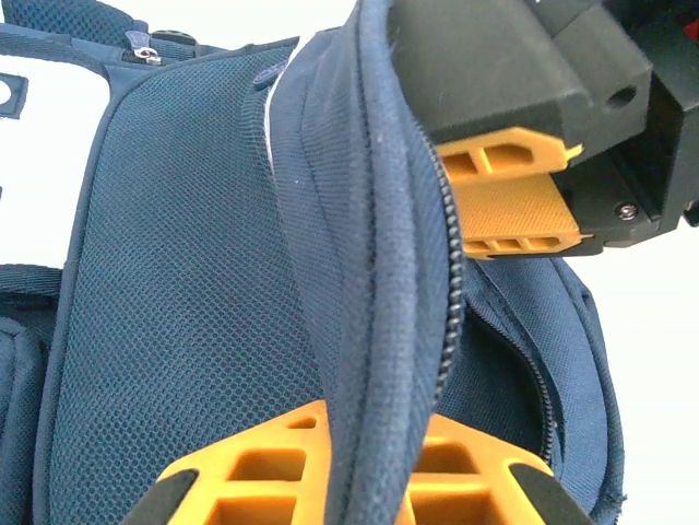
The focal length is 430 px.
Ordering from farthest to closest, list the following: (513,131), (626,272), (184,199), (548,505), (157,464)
(626,272) > (184,199) > (157,464) > (513,131) > (548,505)

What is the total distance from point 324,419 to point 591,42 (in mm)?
88

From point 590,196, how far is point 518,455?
94mm

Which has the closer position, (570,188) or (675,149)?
(675,149)

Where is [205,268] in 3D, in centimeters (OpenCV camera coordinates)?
(-5.0, 0.3, 15.2)

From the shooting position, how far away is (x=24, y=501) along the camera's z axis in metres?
0.126

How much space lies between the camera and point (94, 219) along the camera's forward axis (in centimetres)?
16.7

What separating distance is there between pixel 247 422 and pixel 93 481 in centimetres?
4.6

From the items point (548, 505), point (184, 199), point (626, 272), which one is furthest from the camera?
point (626, 272)

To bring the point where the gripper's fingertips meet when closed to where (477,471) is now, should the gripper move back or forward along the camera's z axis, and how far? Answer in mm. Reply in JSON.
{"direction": "back", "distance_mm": 33}

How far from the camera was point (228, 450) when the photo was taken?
6.9 cm

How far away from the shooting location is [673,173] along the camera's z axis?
0.096m

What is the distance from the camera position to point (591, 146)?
0.086 m

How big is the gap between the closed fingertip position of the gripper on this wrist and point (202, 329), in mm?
67

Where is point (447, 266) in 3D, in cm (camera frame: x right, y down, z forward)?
(1.5, 0.1, 6.4)

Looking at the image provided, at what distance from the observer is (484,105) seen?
0.273 feet

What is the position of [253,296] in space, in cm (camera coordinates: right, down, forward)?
(-3.1, 1.2, 14.4)

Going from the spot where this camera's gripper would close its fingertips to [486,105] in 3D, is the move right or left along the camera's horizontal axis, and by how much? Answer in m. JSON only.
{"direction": "right", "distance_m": 0.027}

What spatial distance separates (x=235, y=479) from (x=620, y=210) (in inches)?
4.83

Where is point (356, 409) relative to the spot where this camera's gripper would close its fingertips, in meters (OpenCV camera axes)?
(0.001, -0.014, -0.037)

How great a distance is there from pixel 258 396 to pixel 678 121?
12.3cm

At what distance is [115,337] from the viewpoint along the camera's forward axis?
0.462ft

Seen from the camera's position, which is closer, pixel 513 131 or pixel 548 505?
pixel 548 505

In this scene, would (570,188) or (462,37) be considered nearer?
(462,37)

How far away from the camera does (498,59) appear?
85mm

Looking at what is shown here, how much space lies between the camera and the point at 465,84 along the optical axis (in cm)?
8.6
